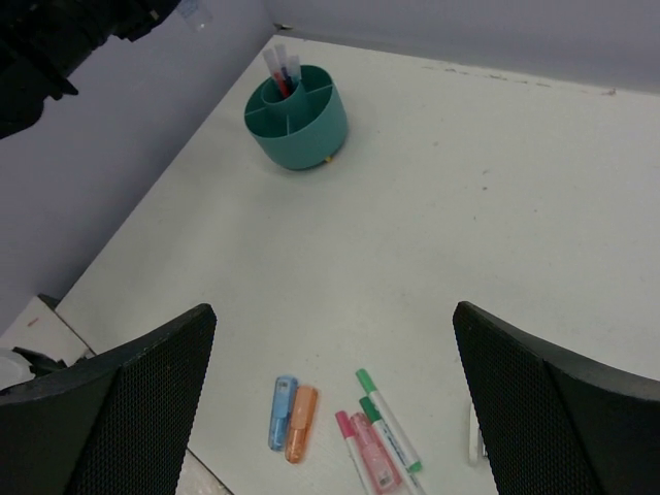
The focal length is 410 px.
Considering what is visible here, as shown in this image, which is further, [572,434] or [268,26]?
[268,26]

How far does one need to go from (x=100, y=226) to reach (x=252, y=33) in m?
0.515

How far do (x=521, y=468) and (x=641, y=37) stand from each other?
2.087ft

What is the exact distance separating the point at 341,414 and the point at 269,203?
345 mm

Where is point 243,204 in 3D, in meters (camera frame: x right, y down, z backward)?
(-0.157, -0.082, -0.676)

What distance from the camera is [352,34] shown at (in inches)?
31.32

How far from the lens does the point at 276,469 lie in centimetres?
46.9

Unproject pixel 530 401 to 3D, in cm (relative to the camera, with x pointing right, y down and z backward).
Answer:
(4.4, 3.4, -9.1)

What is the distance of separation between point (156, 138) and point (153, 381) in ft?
2.645

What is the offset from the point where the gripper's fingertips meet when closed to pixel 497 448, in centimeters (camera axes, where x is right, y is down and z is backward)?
(4.5, 3.6, 3.9)

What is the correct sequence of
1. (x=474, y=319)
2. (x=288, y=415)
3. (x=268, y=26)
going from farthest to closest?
(x=268, y=26) > (x=288, y=415) > (x=474, y=319)

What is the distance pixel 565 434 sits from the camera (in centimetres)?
7.7

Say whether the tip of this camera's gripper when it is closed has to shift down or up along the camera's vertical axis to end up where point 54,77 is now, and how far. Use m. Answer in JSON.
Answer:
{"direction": "up", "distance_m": 0.191}

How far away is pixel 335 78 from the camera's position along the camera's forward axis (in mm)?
742

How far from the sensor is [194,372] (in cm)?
12.7

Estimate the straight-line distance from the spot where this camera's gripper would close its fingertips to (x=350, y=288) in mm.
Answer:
396

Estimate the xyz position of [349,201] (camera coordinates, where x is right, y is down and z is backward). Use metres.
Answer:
(0.016, -0.078, -0.609)

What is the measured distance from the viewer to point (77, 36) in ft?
1.323

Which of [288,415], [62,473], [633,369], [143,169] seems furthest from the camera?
[143,169]

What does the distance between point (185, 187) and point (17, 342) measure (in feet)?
1.287

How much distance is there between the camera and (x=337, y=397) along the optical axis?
0.485 m

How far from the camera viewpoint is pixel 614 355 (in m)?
0.413

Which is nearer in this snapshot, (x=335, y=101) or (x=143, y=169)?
(x=335, y=101)

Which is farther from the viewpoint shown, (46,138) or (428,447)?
(46,138)

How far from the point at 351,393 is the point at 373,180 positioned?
1.005ft

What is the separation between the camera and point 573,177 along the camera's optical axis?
51.2 centimetres

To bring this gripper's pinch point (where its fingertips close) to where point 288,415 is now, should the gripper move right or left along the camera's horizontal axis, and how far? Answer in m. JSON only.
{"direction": "left", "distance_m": 0.059}
